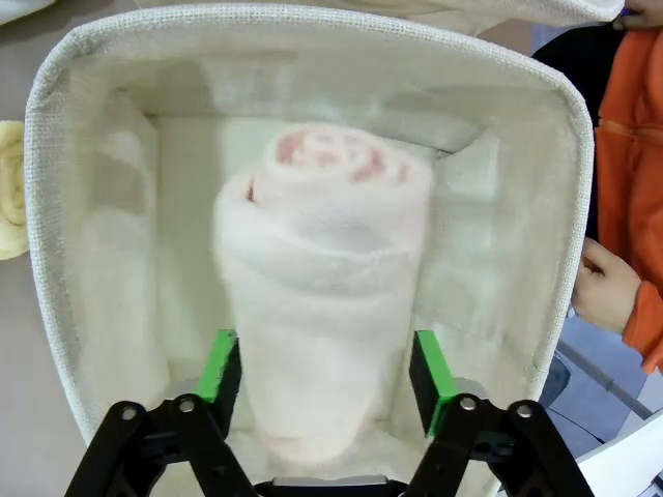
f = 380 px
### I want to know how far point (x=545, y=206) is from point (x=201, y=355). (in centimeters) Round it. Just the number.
23

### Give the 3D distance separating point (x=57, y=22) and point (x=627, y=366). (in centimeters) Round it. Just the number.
222

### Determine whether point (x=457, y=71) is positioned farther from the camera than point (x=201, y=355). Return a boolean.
false

